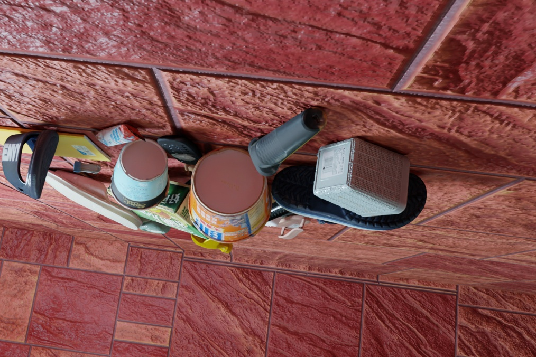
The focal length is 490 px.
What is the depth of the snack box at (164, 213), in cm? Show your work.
Endpoints: (132, 211), (206, 237)
Actual span ≈ 16.0 cm
Span in pixels = √((206 - 132)² + (237 - 211)²) = 78 px
Depth = focal length · actual span / span in pixels = 490 · 16.0 / 78 = 100.5 cm
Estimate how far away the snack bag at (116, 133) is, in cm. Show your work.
Endpoints: (97, 140), (138, 130)
Actual span ≈ 6.6 cm
Span in pixels = √((138 - 97)² + (140 - 130)²) = 42 px
Depth = focal length · actual span / span in pixels = 490 · 6.6 / 42 = 77.0 cm
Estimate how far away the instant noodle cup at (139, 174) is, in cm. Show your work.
Endpoints: (139, 139), (139, 209)
Actual span ≈ 12.1 cm
Span in pixels = 209 - 139 = 70 px
Depth = focal length · actual span / span in pixels = 490 · 12.1 / 70 = 84.7 cm
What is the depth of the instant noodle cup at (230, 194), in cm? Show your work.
Endpoints: (230, 147), (230, 242)
Actual span ≈ 16.1 cm
Span in pixels = 242 - 147 = 95 px
Depth = focal length · actual span / span in pixels = 490 · 16.1 / 95 = 83.0 cm
